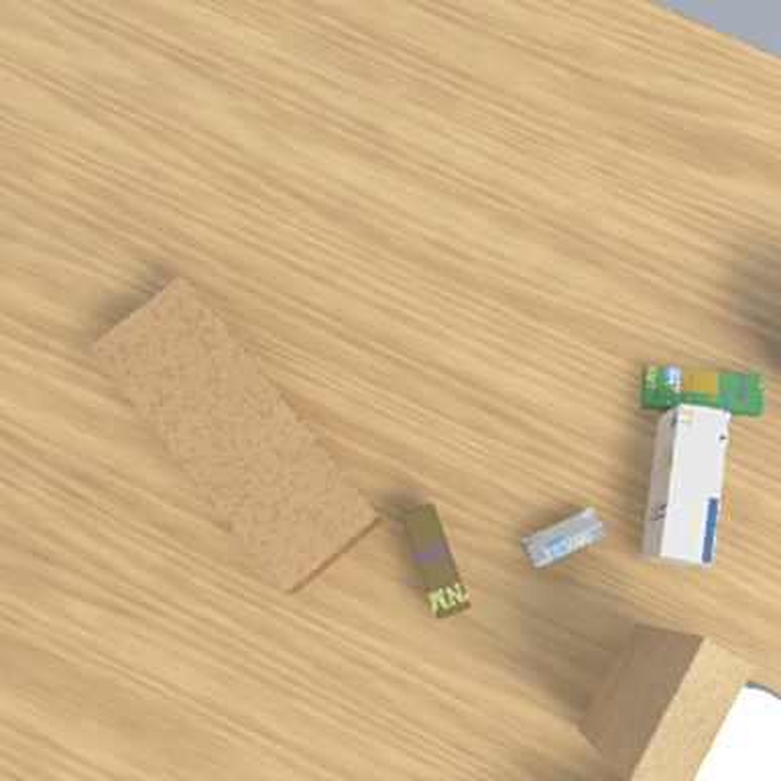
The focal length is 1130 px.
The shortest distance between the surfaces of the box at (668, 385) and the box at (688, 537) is 0.006 m.
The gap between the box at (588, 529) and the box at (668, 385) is 0.079 m.
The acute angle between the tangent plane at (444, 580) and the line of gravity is 90 degrees.
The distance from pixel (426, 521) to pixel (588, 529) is 0.110 m.
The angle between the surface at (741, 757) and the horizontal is 0 degrees.
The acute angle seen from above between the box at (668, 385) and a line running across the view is 5 degrees.
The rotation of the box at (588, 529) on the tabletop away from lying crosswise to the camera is 24 degrees.
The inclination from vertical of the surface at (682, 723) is 90 degrees.
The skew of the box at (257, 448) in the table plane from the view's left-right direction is 51 degrees.
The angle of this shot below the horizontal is 80 degrees.
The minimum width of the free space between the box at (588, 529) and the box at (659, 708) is 0.060 m.
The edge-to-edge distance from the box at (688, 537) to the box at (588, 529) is 0.028 m.
